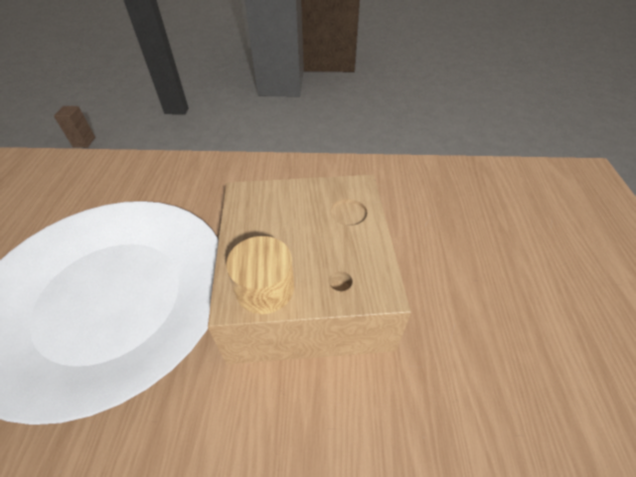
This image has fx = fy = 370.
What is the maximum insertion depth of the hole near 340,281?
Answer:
around 0.6 inches
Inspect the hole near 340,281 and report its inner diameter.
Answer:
around 0.8 inches
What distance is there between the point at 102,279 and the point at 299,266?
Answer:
around 9.7 inches
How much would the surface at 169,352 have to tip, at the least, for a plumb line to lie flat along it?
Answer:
around 69 degrees
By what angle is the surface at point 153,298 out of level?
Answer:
around 0 degrees
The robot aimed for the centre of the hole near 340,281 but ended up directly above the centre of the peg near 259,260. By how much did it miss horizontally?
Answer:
around 2.6 inches
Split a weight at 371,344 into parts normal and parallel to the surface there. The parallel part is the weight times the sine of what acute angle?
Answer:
around 90 degrees
